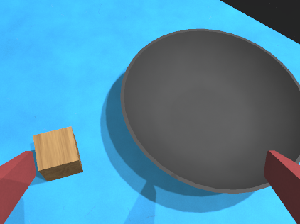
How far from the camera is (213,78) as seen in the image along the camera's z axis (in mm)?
296

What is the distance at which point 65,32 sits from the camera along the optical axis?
317 millimetres

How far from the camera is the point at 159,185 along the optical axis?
23.9cm

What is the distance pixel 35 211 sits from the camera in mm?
217

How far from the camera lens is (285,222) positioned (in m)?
0.234

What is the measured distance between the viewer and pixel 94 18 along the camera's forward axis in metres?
0.333

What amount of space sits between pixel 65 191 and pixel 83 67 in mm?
134

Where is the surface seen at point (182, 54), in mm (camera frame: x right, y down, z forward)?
(34, -61, 288)

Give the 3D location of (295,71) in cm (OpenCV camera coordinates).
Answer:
(16.8, -4.6, 32.1)

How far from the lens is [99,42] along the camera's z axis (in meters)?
0.315

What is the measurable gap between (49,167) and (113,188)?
0.058 m

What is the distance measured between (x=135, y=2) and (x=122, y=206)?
0.839 ft

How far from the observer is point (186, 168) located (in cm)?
23.3

